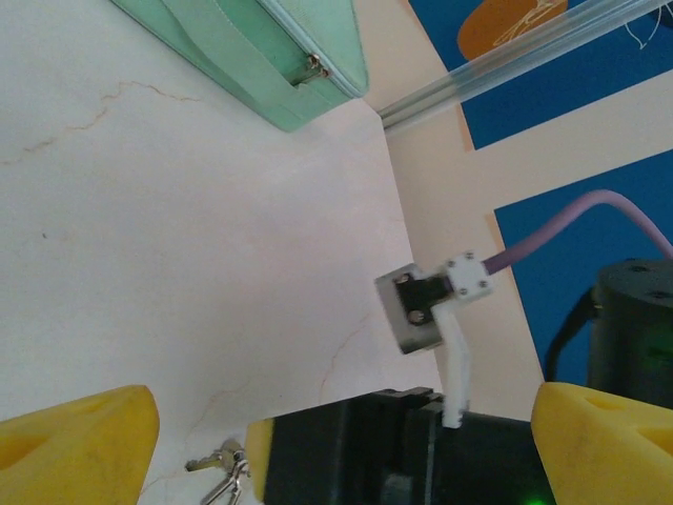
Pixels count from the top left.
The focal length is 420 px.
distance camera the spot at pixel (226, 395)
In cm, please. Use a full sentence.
The range from the camera to the spot at pixel (226, 395) is 25.7 cm.
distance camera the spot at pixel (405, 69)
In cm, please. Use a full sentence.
The range from the camera to the spot at pixel (405, 69) is 67.5 cm.
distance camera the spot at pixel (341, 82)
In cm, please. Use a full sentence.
The range from the camera to the spot at pixel (341, 82) is 36.0 cm.
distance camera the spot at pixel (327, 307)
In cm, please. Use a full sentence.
The range from the camera to the spot at pixel (327, 307) is 39.0 cm.
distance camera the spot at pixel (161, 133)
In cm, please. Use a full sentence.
The range from the camera to the spot at pixel (161, 133) is 27.8 cm.
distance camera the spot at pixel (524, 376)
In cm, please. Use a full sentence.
The range from the camera to the spot at pixel (524, 376) is 58.1 cm.
